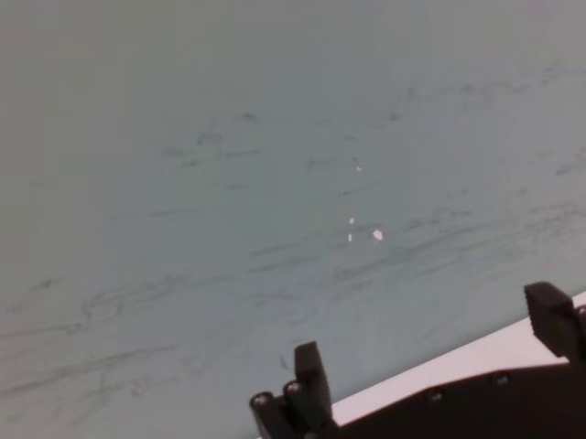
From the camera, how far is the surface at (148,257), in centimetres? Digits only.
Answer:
38.3
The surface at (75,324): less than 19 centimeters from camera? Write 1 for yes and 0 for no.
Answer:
0
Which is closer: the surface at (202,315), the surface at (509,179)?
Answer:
surface at (202,315)
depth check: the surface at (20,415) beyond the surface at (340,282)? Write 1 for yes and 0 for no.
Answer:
0
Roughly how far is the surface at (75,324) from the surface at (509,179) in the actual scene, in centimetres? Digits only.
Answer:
38.3
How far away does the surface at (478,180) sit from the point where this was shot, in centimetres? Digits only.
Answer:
49.2
